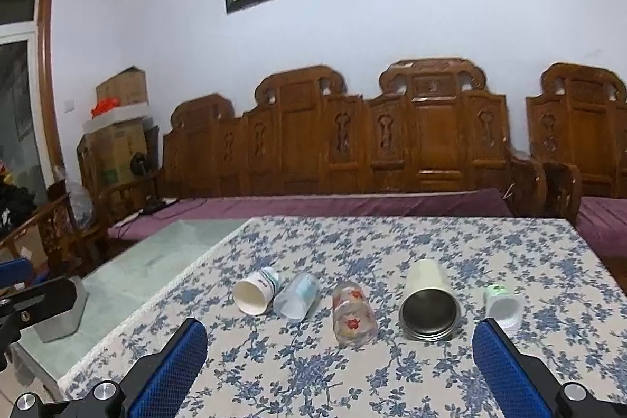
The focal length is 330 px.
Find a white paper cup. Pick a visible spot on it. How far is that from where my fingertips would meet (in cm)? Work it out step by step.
Where the fingertips would meet: at (342, 321), depth: about 12.9 cm
White paper cup: at (254, 294), depth: about 55.9 cm
Ahead = object depth - fingertip depth = 55.9 - 12.9 = 43.0 cm
Right of the fingertips: about -15.2 cm
Down from the fingertips: about 7.4 cm
Distance = sqrt(ahead^2 + right^2 + down^2) = sqrt(43.0^2 + (-15.2)^2 + 7.4^2) = 46.2 cm
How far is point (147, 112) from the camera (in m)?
1.928
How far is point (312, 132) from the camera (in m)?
1.651
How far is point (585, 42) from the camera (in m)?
1.075
